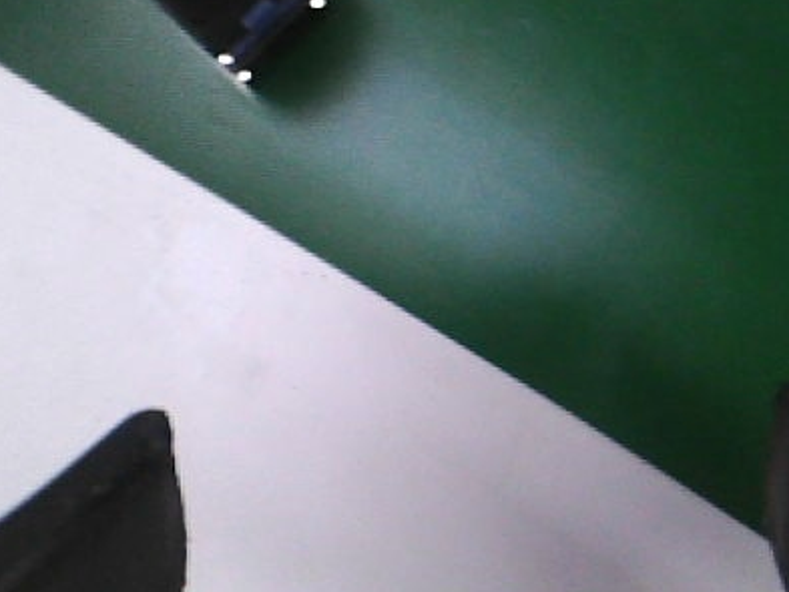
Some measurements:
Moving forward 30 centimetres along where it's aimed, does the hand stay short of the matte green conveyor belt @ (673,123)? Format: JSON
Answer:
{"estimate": false}
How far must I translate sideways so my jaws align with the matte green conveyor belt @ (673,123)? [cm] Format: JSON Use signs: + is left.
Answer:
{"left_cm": -4.8}
